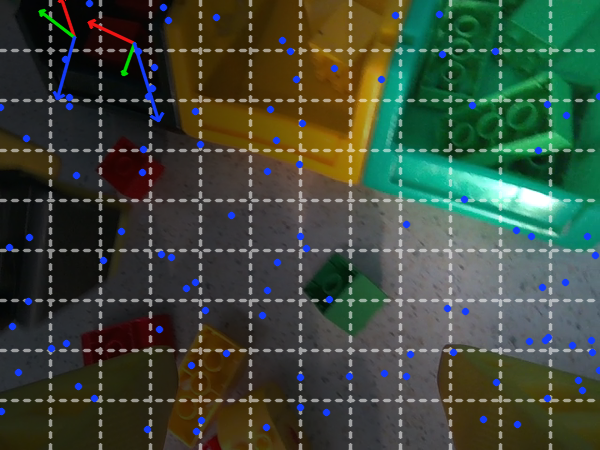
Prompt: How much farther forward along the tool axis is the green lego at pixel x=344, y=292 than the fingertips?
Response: 3.7 inches

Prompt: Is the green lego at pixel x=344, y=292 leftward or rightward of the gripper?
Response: right

